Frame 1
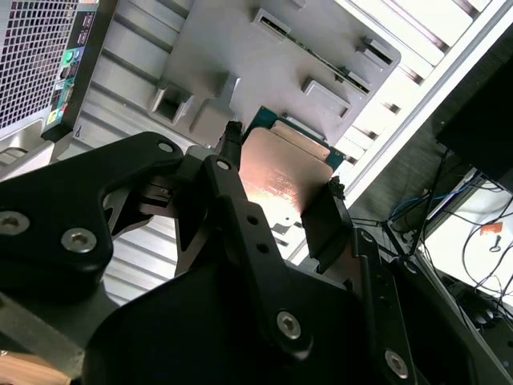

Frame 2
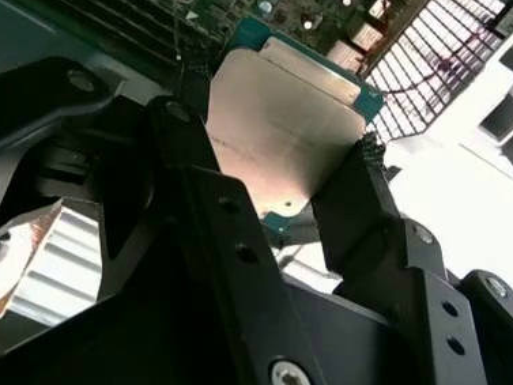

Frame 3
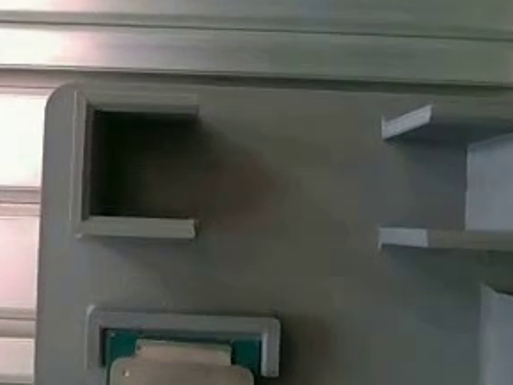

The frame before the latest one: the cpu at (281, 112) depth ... 0.139 m
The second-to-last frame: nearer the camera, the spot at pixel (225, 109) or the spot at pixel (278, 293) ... the spot at pixel (278, 293)
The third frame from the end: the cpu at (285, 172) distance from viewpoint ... 0.143 m
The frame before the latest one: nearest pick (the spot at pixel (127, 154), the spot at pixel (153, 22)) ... the spot at pixel (127, 154)
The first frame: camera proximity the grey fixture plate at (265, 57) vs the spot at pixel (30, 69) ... the spot at pixel (30, 69)
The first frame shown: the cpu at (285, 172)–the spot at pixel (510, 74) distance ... 1.361 m
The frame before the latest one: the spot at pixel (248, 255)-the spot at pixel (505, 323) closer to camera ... the spot at pixel (248, 255)
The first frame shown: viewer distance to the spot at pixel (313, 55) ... 0.331 m
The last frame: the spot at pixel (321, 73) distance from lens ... 0.236 m
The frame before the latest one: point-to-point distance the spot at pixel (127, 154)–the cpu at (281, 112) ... 0.049 m
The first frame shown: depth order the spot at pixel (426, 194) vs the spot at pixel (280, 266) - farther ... the spot at pixel (426, 194)
